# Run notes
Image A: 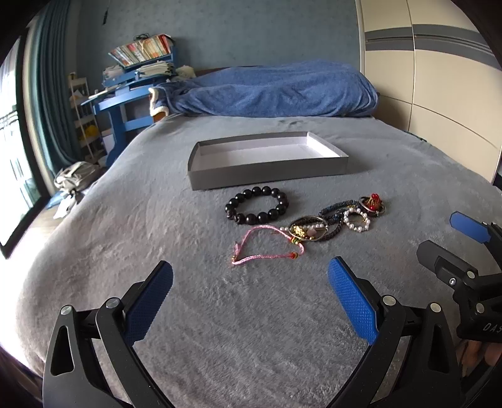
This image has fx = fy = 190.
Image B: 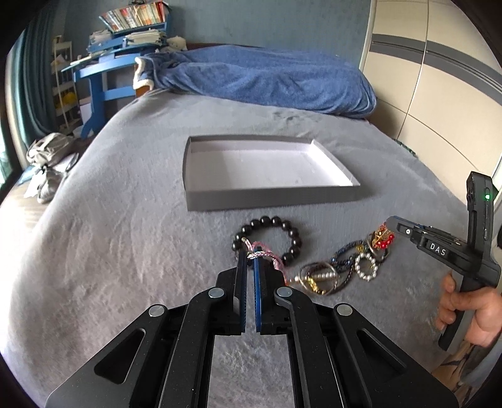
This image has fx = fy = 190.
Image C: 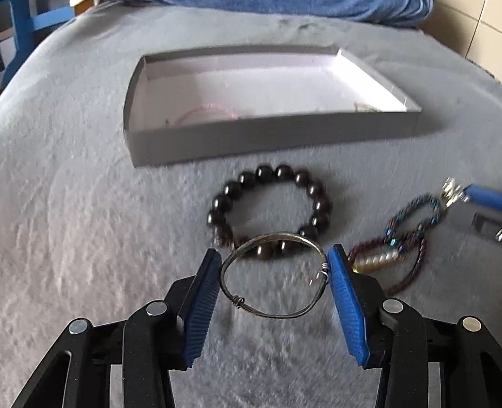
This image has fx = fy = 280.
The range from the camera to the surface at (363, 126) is 0.241 metres.
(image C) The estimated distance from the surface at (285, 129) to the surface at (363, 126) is 0.081 metres.
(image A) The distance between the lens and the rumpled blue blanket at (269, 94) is 0.951 metres.
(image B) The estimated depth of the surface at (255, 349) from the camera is 0.141 metres.
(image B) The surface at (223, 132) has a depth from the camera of 0.490 metres.
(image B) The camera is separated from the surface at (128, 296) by 0.156 metres.
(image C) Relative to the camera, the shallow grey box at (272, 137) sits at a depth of 0.224 metres.
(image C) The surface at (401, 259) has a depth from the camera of 0.169 metres.
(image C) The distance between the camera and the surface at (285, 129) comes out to 0.221 metres.
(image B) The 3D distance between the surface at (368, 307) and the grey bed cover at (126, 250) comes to 0.300 metres.
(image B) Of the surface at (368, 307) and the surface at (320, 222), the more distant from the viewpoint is the surface at (320, 222).
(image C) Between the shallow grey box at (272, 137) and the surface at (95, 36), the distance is 0.540 metres.
